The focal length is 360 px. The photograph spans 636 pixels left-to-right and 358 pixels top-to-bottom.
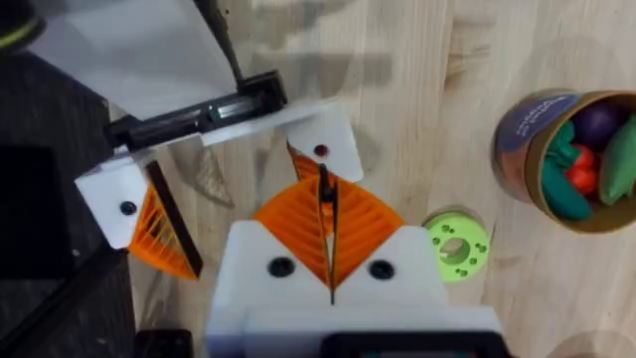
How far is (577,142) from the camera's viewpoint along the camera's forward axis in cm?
37.7

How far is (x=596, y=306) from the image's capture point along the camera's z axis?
19.92 inches

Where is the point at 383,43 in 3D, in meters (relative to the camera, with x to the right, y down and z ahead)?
(0.063, -0.137, 0.383)

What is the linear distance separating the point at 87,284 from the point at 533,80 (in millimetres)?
487

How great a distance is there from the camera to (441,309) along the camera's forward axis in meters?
0.110

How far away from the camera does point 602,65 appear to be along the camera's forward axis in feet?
1.335

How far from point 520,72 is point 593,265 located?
0.944 ft

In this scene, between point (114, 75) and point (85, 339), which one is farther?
point (85, 339)

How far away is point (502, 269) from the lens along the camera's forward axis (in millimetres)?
476

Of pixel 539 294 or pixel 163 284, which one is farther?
pixel 539 294

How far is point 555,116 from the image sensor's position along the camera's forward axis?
33.2cm

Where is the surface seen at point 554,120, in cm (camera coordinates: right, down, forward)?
(21.0, -4.8, 33.1)

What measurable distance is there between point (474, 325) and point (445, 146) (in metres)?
0.341

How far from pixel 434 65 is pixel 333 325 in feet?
1.157

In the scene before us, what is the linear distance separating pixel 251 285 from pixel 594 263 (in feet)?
1.744

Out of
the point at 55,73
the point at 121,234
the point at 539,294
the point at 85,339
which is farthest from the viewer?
the point at 85,339

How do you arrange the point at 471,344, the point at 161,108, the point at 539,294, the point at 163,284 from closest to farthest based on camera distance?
the point at 471,344
the point at 161,108
the point at 163,284
the point at 539,294

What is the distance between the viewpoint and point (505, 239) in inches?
18.22

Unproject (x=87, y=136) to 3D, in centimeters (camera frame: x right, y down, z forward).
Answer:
(-81.3, -12.8, 125.7)

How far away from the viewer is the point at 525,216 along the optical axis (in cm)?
45.6

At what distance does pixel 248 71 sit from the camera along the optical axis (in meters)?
0.382

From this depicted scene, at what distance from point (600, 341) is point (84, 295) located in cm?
65.5

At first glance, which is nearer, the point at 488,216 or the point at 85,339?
the point at 488,216
